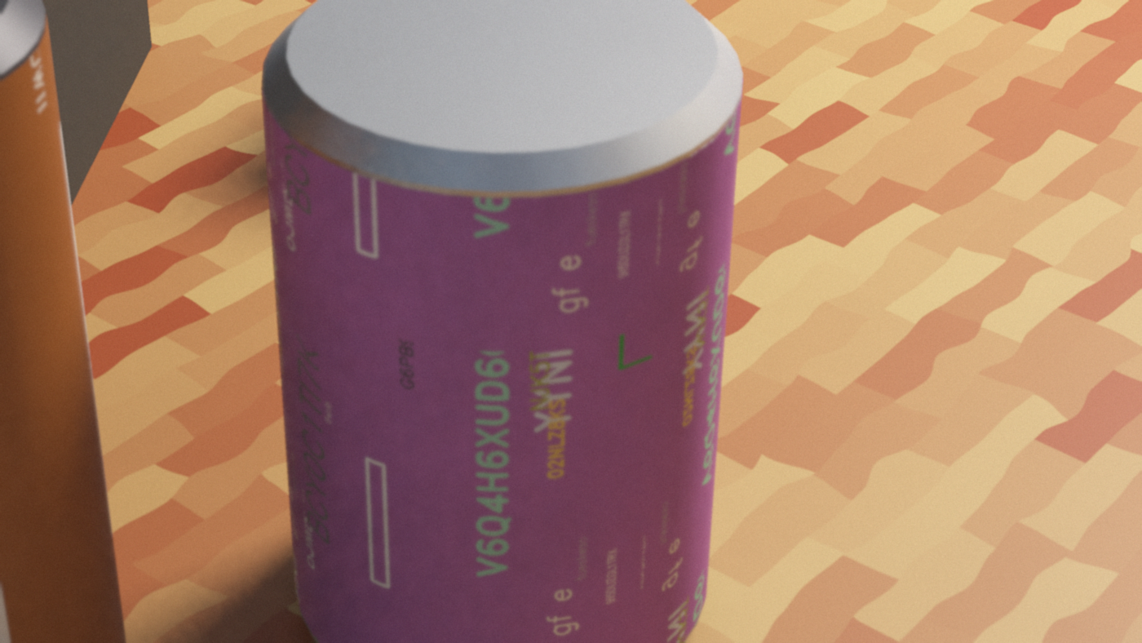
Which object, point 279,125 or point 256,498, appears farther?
point 256,498

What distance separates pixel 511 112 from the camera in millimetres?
321

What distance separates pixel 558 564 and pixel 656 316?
4.6 centimetres

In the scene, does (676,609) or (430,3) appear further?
(676,609)

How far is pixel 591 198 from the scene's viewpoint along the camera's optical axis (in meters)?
0.31

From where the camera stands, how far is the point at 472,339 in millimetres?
324

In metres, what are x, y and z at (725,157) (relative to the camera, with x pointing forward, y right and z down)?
(0.332, 0.023, -0.025)

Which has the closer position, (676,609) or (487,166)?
(487,166)

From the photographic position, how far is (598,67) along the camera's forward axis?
1.092 ft

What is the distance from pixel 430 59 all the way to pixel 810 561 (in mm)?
130

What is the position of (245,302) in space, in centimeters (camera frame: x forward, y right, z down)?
(47.6, -7.0, -0.4)

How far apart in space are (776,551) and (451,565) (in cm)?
8.4

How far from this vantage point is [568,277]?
0.32 meters

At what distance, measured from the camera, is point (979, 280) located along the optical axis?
0.49 metres

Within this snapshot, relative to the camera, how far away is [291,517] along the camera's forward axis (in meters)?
0.38

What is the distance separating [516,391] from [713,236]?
0.04 m

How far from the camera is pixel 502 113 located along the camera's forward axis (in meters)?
0.32

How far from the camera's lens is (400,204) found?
31.4cm

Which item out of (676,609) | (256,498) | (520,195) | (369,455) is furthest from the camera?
(256,498)

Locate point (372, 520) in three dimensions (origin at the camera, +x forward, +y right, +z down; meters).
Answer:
(0.351, -0.032, 0.032)

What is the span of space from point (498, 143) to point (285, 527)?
0.13 meters

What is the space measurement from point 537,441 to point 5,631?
0.08m

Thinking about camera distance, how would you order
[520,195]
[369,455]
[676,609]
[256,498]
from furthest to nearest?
[256,498] → [676,609] → [369,455] → [520,195]
